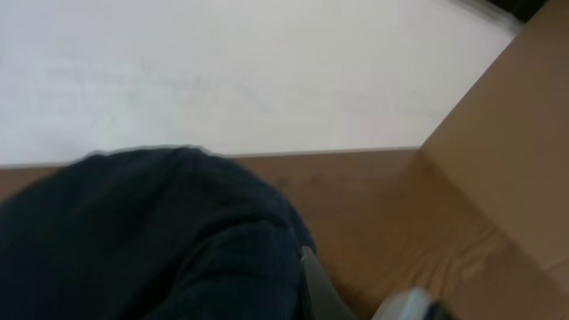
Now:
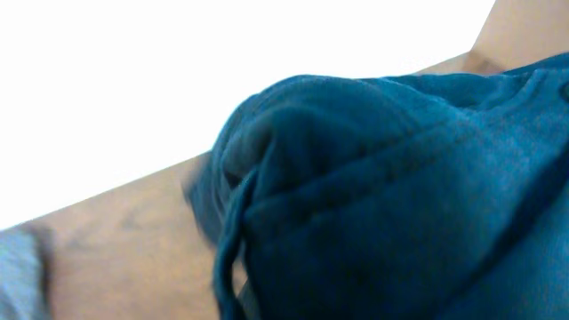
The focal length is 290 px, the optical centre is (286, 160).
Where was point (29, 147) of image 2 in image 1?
out of view
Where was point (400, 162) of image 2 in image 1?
moved
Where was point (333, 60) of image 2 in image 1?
[299, 125]
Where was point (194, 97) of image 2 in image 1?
[115, 110]
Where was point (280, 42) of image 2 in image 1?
[248, 85]
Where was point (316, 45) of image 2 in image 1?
[285, 103]
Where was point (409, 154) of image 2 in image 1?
moved
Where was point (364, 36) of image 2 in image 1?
[335, 112]
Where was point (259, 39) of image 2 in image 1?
[225, 72]
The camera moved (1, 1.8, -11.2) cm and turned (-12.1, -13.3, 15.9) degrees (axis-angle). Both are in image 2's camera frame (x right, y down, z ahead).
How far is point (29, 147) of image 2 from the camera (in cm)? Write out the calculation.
In image 1: out of view, so can't triangulate
Depth by eye ≈ 43.6 cm
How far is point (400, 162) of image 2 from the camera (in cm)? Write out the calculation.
In image 1: it moved, so can't triangulate
Depth by eye ≈ 11.0 cm
